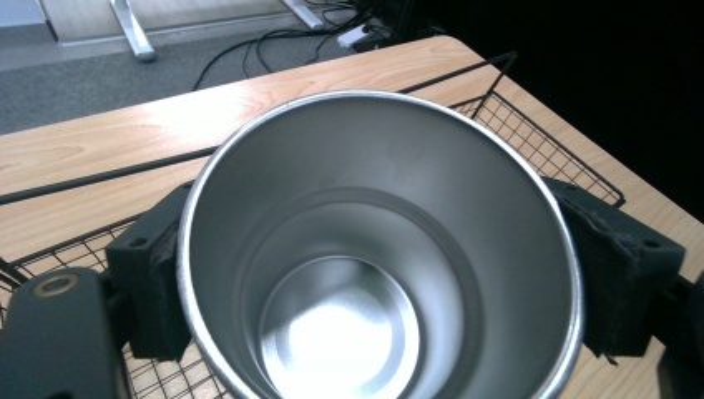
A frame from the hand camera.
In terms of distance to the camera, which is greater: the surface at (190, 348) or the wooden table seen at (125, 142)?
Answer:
It would be the wooden table seen at (125, 142).
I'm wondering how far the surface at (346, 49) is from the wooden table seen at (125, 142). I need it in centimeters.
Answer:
Close to 156.8 centimeters.
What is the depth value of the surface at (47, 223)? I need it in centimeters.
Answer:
26.2 centimeters or so.
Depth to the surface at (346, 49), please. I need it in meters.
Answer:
The camera is 1.725 meters from the surface at (346, 49).
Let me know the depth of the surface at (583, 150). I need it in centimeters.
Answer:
Looks like 43.5 centimeters.
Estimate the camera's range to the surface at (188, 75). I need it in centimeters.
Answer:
Depth: 140.9 centimeters.
